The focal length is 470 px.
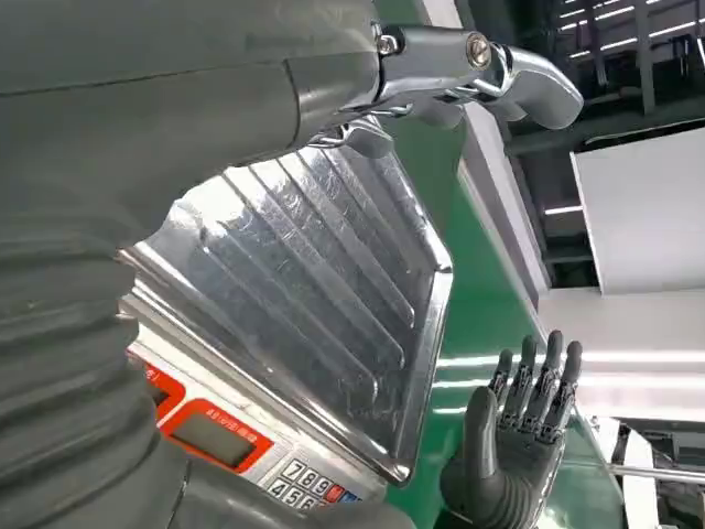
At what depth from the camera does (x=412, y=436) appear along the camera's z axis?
13.35 inches

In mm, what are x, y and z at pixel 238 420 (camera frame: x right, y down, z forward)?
(-56, 78, 241)

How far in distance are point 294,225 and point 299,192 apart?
2.1 centimetres

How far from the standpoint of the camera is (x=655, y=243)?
7.596 ft

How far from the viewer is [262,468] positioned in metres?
0.26

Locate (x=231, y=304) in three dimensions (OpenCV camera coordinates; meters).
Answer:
(-0.057, 0.019, 0.232)

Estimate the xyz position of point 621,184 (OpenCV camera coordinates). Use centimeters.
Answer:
(134.2, -39.9, 222.9)

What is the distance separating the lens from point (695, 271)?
230.2cm

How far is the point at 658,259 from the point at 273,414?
2684 millimetres

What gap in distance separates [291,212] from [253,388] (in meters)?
0.10

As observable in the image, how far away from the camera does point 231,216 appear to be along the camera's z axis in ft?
0.78

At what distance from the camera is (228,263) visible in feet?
0.77

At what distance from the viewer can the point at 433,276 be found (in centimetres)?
41.5

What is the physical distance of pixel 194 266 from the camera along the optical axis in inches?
8.49

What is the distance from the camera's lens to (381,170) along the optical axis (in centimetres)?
37.1
